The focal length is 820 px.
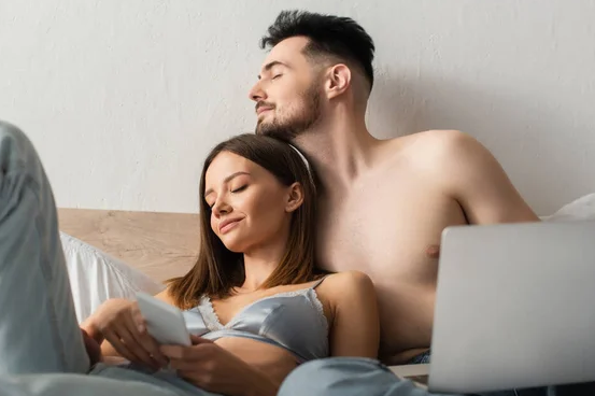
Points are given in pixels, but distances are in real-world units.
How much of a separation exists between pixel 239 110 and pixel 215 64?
4.9 inches

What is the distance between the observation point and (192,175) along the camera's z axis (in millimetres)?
1908

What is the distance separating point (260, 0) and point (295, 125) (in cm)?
41

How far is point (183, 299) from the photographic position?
1.60m

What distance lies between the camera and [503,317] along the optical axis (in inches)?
35.6

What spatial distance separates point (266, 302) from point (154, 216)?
1.81 ft

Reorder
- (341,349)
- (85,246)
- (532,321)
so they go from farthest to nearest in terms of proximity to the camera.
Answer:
(85,246) > (341,349) > (532,321)

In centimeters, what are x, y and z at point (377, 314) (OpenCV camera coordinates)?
(14, 21, 147)

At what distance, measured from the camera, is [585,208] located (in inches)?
67.2

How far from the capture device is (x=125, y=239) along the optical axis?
1835 mm

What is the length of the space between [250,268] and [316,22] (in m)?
0.58

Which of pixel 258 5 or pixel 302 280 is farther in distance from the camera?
pixel 258 5

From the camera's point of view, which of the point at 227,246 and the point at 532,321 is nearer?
the point at 532,321

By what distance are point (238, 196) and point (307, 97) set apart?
0.29m

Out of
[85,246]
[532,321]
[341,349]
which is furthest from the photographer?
[85,246]

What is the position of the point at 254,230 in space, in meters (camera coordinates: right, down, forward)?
(-0.08, 0.06, 1.59)

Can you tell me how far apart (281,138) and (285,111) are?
6cm

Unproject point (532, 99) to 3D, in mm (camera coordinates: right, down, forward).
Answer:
(578, -243, 2015)

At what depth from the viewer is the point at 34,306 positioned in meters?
0.99

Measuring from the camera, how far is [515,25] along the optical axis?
6.66 feet

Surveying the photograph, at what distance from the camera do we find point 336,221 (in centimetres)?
166

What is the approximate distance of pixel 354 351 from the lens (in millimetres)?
1407

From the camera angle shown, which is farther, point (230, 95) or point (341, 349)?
point (230, 95)
